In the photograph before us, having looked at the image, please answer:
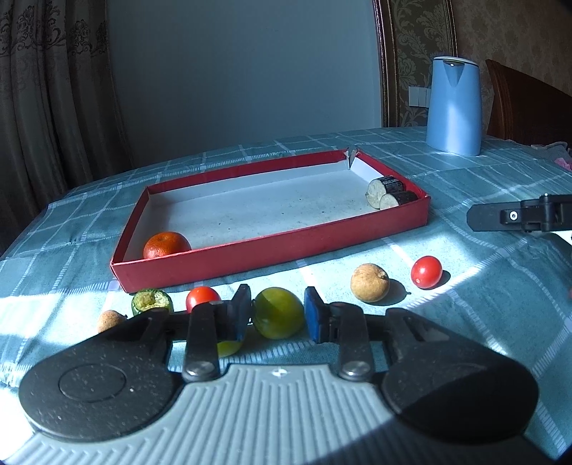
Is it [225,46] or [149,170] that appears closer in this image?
[149,170]

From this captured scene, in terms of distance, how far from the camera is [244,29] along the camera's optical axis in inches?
36.71

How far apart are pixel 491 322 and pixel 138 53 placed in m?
1.47

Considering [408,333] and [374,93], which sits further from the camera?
[374,93]

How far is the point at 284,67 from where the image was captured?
1023 mm

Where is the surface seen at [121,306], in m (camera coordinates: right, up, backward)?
(-0.139, -0.069, -0.197)

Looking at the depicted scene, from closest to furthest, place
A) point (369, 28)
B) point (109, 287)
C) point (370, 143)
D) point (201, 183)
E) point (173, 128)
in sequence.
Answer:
point (109, 287) → point (201, 183) → point (370, 143) → point (369, 28) → point (173, 128)

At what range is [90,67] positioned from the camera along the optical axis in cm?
80.1

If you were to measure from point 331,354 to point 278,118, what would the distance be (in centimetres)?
115.3

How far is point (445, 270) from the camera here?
0.656 feet

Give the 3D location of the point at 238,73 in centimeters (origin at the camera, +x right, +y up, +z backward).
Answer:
(-18.3, 68.6, -103.6)

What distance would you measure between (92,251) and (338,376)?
1.079ft

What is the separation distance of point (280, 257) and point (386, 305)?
97mm

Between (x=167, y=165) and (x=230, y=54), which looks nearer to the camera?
(x=167, y=165)

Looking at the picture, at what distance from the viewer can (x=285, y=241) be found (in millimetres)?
219

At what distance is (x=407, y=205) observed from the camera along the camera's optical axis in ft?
0.78

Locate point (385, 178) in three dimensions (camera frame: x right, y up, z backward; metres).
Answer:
(0.125, 0.058, -0.293)

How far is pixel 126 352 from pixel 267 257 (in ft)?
0.54

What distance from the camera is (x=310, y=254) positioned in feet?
0.78

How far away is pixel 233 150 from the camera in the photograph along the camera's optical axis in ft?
2.02

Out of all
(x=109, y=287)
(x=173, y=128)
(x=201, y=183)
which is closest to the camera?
(x=109, y=287)

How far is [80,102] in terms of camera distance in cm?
81.0

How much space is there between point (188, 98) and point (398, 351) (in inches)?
50.49
